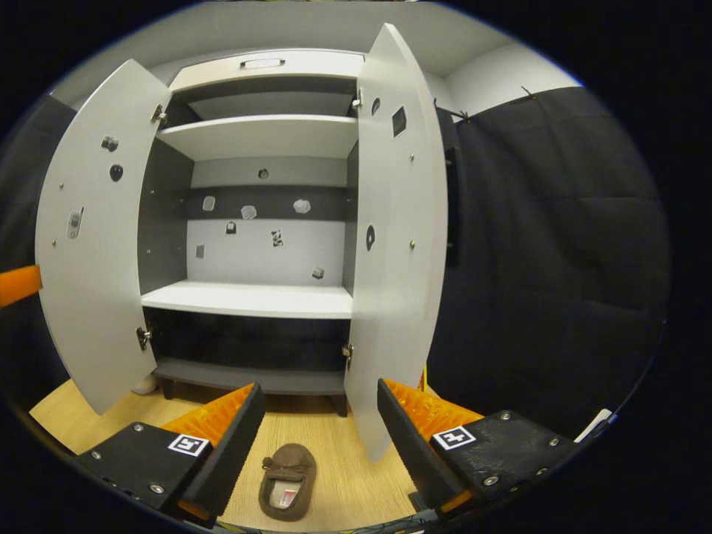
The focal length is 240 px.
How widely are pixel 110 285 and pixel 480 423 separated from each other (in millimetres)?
565

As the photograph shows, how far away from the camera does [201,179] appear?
0.63 m

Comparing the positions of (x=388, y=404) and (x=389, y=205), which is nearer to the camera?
(x=388, y=404)

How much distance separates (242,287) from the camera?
637 millimetres

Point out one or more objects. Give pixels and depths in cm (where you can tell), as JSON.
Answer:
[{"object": "white shoe cabinet", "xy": [254, 297], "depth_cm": 53.9}, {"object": "small brown slipper-style shoe", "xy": [286, 480]}, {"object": "pale wooden floor", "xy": [350, 475]}]

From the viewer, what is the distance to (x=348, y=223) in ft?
2.30

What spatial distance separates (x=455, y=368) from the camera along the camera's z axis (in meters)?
1.04

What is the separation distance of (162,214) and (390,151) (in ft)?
1.98

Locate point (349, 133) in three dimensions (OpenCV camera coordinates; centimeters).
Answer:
(0.0, -37.7, 50.5)

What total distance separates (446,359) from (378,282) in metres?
1.02

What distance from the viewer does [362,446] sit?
0.39 metres

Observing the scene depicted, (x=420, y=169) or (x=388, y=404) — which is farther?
(x=420, y=169)

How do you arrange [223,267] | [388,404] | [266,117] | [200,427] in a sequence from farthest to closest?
[223,267], [266,117], [388,404], [200,427]

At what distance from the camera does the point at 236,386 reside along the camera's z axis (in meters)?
0.41

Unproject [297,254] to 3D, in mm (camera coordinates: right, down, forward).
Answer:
(-190, -46, 750)

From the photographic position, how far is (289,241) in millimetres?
739

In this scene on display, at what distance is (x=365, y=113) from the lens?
1.220 ft

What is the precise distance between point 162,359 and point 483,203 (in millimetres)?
1423
